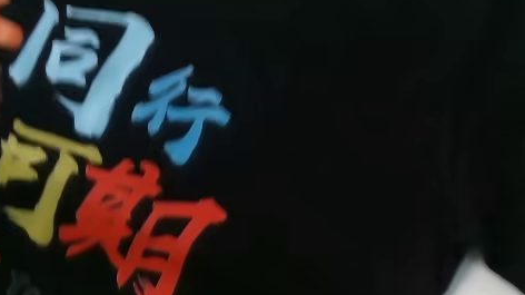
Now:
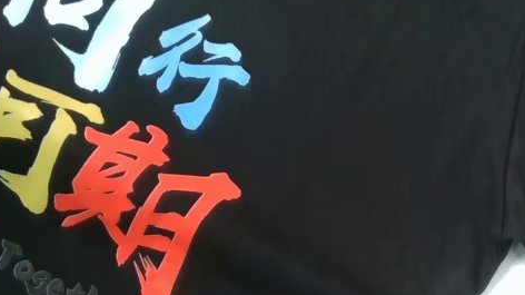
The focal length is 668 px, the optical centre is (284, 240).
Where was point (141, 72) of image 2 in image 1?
[134, 117]
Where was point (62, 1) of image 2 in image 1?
[62, 60]
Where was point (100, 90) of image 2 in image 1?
[98, 134]
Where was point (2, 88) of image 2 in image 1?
[10, 137]
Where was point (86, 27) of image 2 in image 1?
[83, 80]
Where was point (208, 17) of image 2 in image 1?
[191, 66]
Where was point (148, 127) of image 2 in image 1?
[142, 162]
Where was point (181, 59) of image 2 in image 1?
[169, 104]
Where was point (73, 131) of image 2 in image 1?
[75, 170]
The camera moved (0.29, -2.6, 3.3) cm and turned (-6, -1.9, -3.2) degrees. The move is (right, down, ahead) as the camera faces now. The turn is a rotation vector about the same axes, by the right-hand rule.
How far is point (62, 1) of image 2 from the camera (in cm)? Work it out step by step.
In image 1: (62, 60)
Lens distortion: small
Without the rotation = (62, 60) rotated by (6, 1.9, 3.2) degrees = (92, -27)
Parallax in x = 92 - 62 = 30 px
Pixels from centre = 92 - 284 = -192 px
Depth = (focal length * move right - pixels from centre * move ahead) / parallax = (668 * 0.29 - (-192) * 3.3) / 30 = (193.72 - (-633.6)) / 30 = 827.32 / 30 = 27.6 cm
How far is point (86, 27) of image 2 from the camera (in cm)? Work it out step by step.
In image 1: (83, 80)
Lens distortion: small
Without the rotation = (83, 80) rotated by (6, 1.9, 3.2) degrees = (112, -5)
Parallax in y = -5 - 27 = -32 px
Pixels from centre = -5 - 240 = -245 px
Depth = (focal length * move down - pixels from centre * move ahead) / parallax = (668 * (-2.6) - (-245) * 3.3) / (-32) = (-1736.8 - (-808.5)) / (-32) = -928.3 / (-32) = 29.0 cm
